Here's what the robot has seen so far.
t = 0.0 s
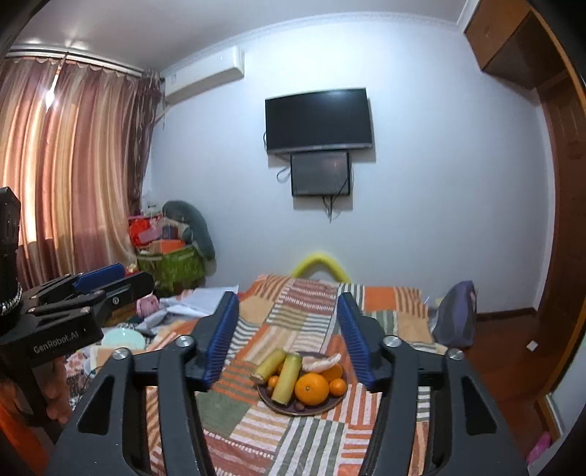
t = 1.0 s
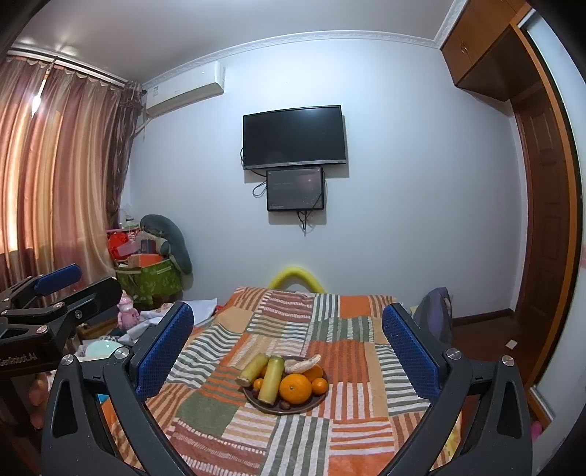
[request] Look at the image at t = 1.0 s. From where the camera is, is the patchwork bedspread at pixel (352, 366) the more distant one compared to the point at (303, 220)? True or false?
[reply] False
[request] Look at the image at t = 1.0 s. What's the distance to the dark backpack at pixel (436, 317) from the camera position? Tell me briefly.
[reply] Estimated at 1.09 metres.
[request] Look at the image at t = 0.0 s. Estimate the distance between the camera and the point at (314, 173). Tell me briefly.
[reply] Around 1.21 metres.
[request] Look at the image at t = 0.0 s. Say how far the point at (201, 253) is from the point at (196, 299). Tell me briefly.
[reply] It comes to 0.64 metres.
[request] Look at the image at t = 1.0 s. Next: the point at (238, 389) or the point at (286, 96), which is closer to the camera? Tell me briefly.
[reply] The point at (238, 389) is closer to the camera.
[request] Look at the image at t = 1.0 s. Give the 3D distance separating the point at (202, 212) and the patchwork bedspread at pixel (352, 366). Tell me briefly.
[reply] The distance is about 1.36 metres.
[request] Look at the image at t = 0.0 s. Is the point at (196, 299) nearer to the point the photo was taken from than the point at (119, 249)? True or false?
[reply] True
